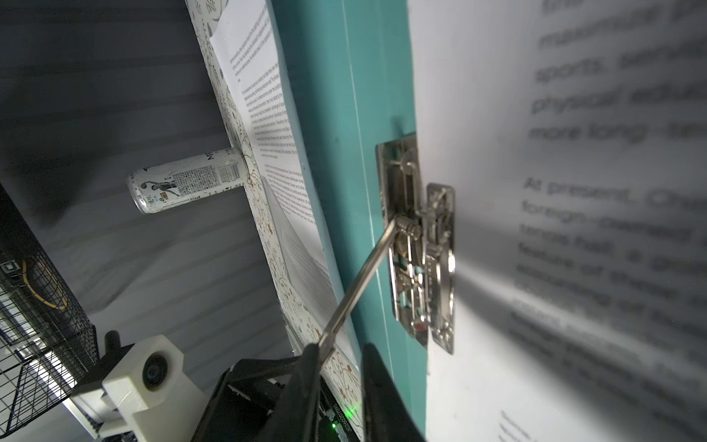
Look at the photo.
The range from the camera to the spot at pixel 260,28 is 16.0 centimetres.
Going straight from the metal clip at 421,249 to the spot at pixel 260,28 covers 16.3 centimetres.
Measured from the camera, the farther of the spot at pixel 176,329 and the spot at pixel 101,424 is the spot at pixel 176,329.
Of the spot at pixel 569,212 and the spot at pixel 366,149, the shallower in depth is the spot at pixel 569,212.
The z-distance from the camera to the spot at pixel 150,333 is 49.3 centimetres.
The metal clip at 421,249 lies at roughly 9.8 centimetres from the camera.
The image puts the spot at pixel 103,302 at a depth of 44.2 centimetres.
